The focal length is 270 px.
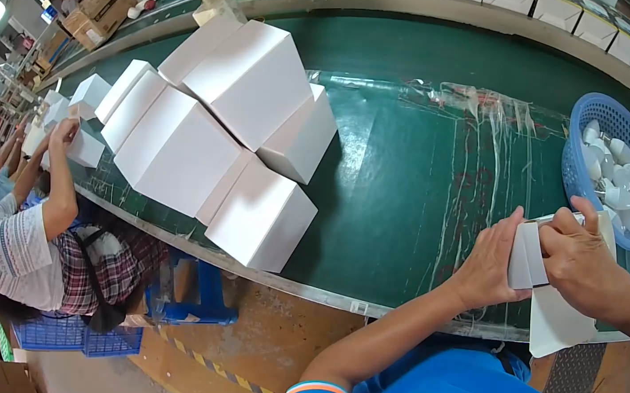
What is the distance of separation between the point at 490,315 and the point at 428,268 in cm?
12.9

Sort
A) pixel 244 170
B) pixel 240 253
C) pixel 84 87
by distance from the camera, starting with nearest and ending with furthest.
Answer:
pixel 240 253 → pixel 244 170 → pixel 84 87

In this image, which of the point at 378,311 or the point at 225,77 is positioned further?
the point at 378,311

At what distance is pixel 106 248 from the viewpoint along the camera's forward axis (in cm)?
62.1

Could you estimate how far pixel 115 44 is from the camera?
0.888 meters

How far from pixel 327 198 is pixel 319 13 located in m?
0.566

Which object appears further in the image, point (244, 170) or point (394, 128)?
point (394, 128)

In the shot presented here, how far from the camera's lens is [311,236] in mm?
422

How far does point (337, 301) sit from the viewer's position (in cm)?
38.0

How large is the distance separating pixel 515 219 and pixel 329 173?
294 millimetres

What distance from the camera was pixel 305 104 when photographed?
1.188 feet

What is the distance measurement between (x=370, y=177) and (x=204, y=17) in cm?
36.4

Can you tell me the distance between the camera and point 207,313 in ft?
3.440

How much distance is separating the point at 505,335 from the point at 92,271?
94.3 cm

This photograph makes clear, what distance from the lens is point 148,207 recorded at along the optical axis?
21.06 inches

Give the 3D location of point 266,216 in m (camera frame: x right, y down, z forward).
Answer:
(-0.058, 0.024, 0.323)

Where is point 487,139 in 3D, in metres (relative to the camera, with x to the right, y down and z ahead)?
(0.300, -0.099, 0.399)

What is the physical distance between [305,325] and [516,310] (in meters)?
0.988

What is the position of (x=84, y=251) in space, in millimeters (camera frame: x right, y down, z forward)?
(-660, 161, 559)

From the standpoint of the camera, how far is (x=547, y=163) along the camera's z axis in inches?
14.01

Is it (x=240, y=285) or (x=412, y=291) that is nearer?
(x=412, y=291)

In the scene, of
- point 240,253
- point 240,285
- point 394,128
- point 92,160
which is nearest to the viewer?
point 240,253

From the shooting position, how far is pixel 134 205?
0.547 m
